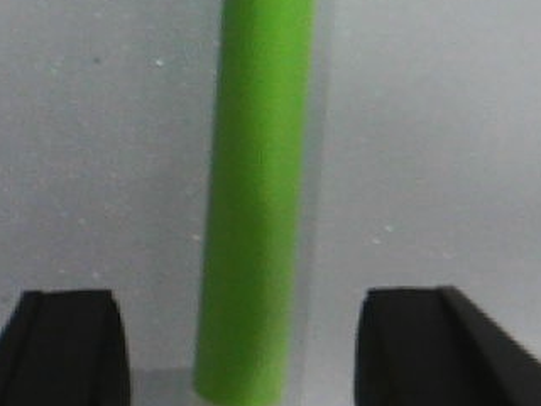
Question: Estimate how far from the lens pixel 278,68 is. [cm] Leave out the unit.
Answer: 13.5

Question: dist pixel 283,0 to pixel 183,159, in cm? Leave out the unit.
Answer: 3.5

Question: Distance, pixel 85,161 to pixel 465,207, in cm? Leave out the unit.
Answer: 6.8

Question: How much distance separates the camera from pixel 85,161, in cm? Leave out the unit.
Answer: 14.8

